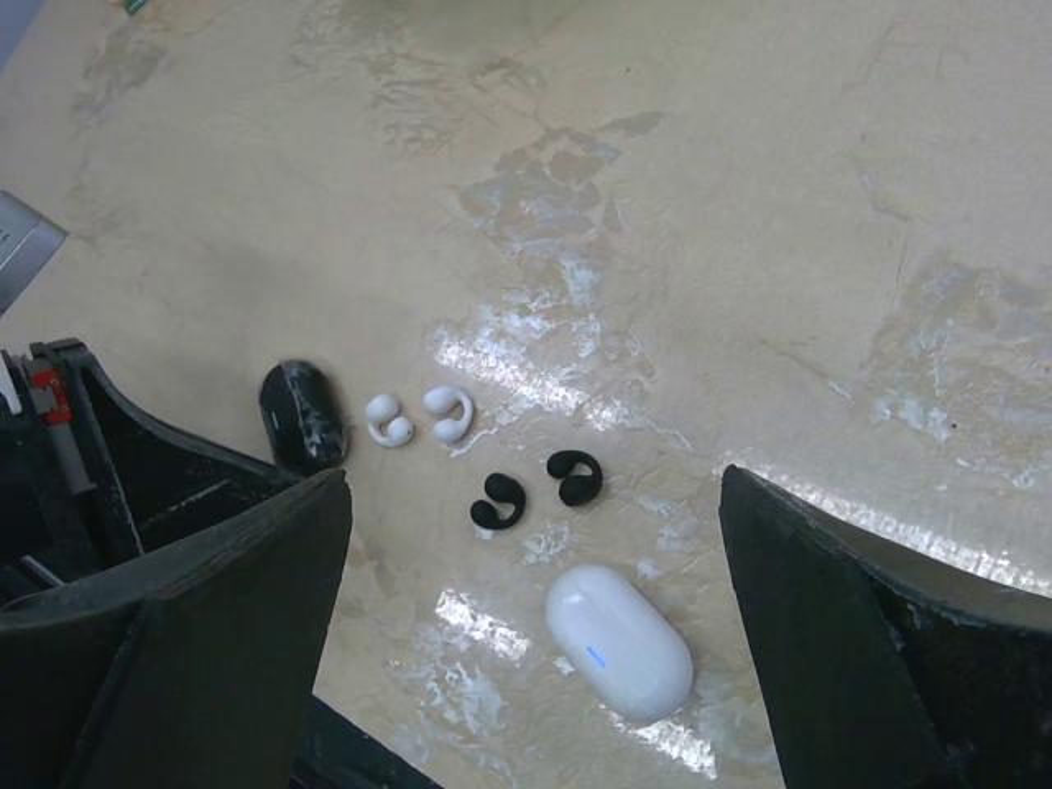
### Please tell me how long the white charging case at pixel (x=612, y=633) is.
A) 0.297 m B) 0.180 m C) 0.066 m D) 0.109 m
C

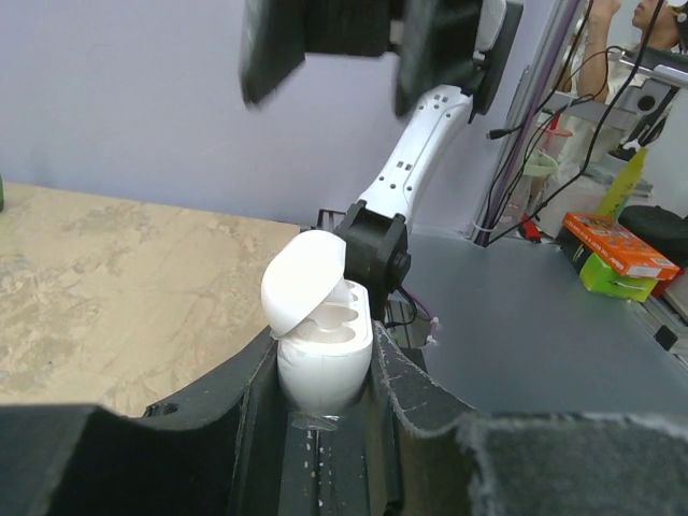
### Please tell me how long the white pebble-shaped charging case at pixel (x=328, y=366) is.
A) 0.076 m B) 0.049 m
B

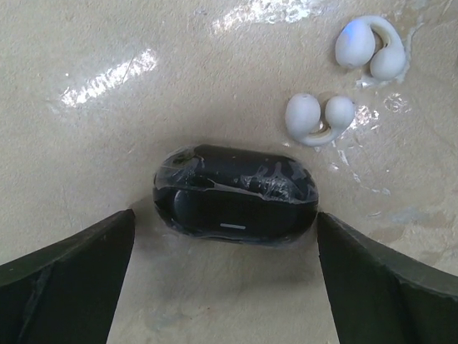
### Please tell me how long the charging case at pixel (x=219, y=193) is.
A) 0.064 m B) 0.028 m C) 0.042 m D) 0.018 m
A

